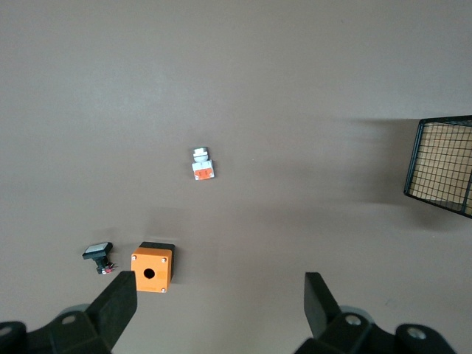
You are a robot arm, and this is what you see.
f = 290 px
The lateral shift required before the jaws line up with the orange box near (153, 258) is 16 cm to the left.
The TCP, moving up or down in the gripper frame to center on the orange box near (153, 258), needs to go 12 cm down.
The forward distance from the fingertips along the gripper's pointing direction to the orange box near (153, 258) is 38 cm.
